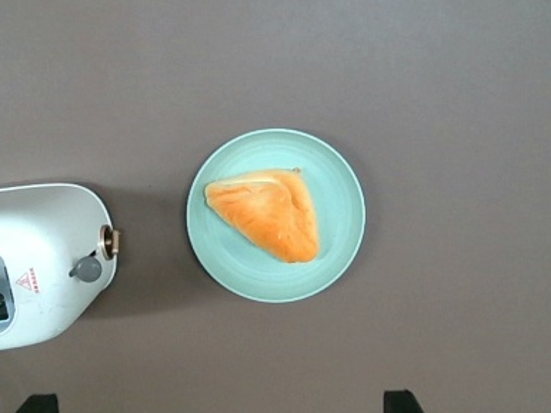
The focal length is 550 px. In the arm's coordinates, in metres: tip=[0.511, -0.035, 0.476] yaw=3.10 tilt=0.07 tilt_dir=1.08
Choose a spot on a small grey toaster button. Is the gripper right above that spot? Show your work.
Small grey toaster button: at (89, 270)
Going straight down, the gripper lands at: (268, 166)
Gap right in the picture ≈ -0.161 m
Gap up in the picture ≈ -0.075 m
Picture right, in the arm's axes = (cos(yaw), sin(yaw)) = (cos(3.10), sin(3.10)) = (-0.999, 0.042)
Picture up, in the arm's axes = (-sin(yaw), cos(yaw)) = (-0.042, -0.999)
Move = gap right × picture right + gap up × picture up = -0.161 × (-0.999, 0.042) + (-0.075) × (-0.042, -0.999) = (0.164, 0.068) m
Target = tip + move = (0.511, -0.035) + (0.164, 0.068) = (0.675, 0.033) m
Distance to move = √(0.164² + 0.068²) = 0.178 m
Lined up (within 0.02 m)? 0.178 ≥ 0.02, so no
